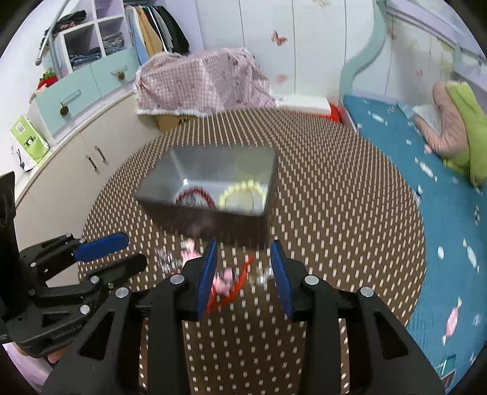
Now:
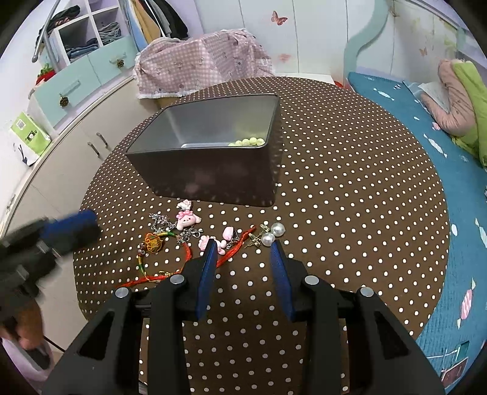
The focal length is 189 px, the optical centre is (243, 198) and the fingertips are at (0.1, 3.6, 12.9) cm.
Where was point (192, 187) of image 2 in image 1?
[195, 228]
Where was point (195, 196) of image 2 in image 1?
[197, 236]
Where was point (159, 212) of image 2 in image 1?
[165, 249]
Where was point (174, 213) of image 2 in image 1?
[179, 251]
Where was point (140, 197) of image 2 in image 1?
[145, 230]
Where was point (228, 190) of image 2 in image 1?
[229, 235]
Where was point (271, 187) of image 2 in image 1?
[266, 234]
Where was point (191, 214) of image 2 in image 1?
[195, 253]
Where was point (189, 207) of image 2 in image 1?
[192, 247]
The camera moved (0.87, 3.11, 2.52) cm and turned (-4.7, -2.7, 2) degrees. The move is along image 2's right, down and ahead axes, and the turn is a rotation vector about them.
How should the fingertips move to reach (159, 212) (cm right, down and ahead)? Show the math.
In image 1: (165, 249)
Lens distortion: too large to triangulate
Depth by eye ≈ 19.4 cm
Right of the camera ≈ -9.3 cm
Down from the camera ≈ 1.6 cm
From the fingertips = (right, down, depth) − fingertips = (-9.3, 1.6, 19.4) − (0.1, 3.6, 12.9) = (-9.4, -2.0, 6.5) cm
Between the fingers? no
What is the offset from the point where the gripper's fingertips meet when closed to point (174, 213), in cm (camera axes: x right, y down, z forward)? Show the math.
In image 1: (179, 251)
Lens distortion: too large to triangulate
Depth by eye ≈ 18.9 cm
Right of the camera ≈ -7.2 cm
Down from the camera ≈ 1.6 cm
From the fingertips = (right, down, depth) − fingertips = (-7.2, 1.6, 18.9) − (0.1, 3.6, 12.9) = (-7.3, -2.0, 6.0) cm
Between the fingers? no
